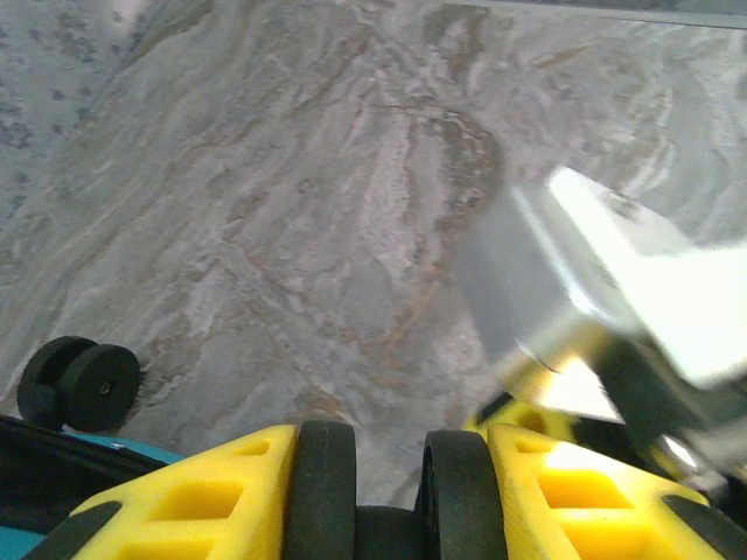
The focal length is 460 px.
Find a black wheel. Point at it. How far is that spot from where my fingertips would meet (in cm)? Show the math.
Where the fingertips would meet: pixel (385, 452), depth: about 9.3 cm
Black wheel: pixel (320, 518), depth: about 6.8 cm
Ahead = object depth - fingertip depth = 6.8 - 9.3 = -2.5 cm
Right of the fingertips: about -1.0 cm
Down from the fingertips: about 0.1 cm
Total distance = sqrt(ahead^2 + right^2 + down^2) = sqrt((-2.5)^2 + (-1.0)^2 + 0.1^2) = 2.7 cm
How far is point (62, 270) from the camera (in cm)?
38.5
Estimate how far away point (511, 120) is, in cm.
37.0
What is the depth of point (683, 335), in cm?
6.3
